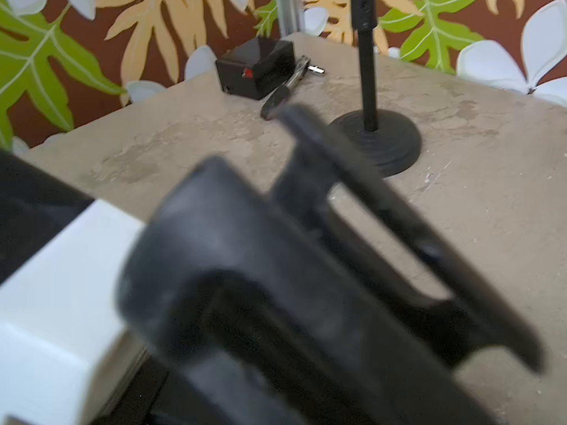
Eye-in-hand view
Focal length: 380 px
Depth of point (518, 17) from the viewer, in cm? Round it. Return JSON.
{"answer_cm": 45}
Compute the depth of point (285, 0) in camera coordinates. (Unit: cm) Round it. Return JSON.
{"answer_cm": 73}
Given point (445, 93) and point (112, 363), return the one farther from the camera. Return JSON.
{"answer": "point (445, 93)"}
